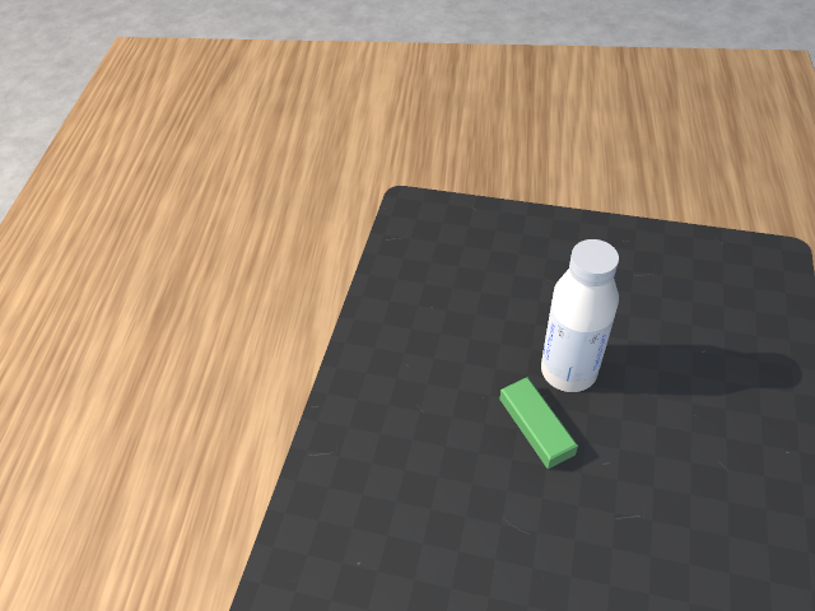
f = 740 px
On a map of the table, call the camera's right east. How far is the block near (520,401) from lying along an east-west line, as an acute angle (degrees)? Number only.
63

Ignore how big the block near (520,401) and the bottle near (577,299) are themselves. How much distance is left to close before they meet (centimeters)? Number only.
1.8

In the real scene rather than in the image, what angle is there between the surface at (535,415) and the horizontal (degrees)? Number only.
0

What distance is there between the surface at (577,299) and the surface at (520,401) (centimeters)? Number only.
9.8

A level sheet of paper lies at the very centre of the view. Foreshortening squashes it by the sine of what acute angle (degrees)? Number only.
52

